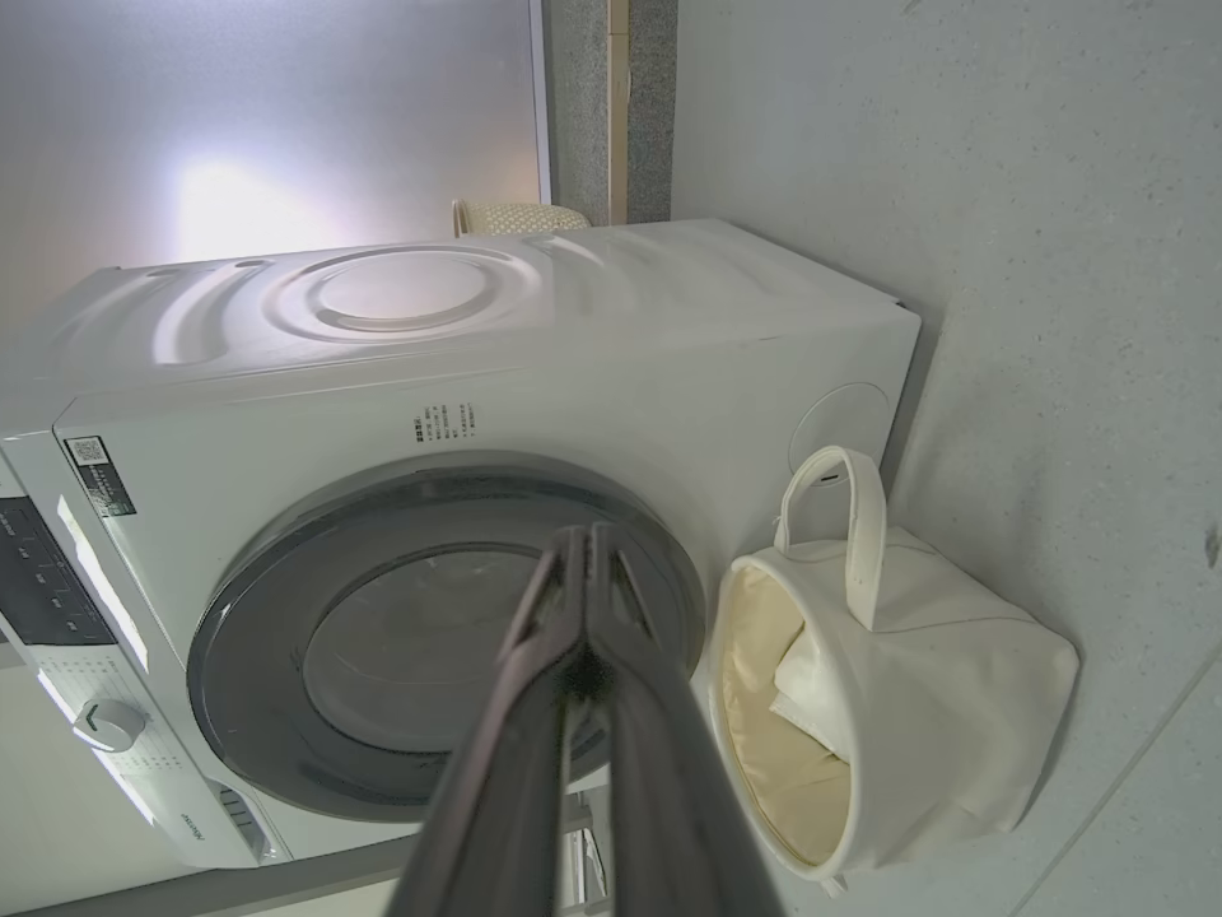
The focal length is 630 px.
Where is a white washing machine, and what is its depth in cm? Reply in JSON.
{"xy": [245, 479], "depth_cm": 47.7}
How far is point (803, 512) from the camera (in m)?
0.586
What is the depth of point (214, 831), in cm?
68.8
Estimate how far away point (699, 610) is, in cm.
63.7
